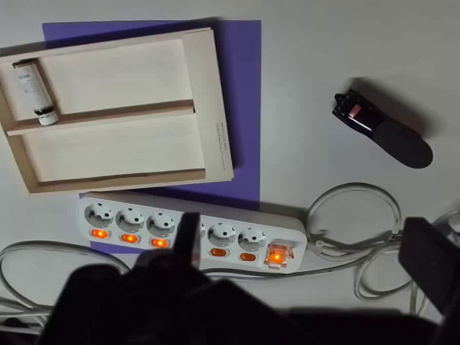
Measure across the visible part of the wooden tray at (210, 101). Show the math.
Actual size ~ 27.8 cm
Edge pixels: (3, 132), (223, 103)
Apparent size = sqrt((223 - 3)**2 + (132 - 103)**2) = 222 px
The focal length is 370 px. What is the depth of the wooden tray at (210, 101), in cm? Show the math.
Distance = focal length * actual size / apparent size = 370 * 27.8 / 222 = 46.3 cm
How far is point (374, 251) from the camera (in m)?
0.537
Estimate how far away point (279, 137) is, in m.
0.486
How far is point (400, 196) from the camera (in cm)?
51.7
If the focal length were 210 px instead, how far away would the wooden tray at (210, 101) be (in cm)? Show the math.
Distance = focal length * actual size / apparent size = 210 * 27.8 / 222 = 26.3 cm
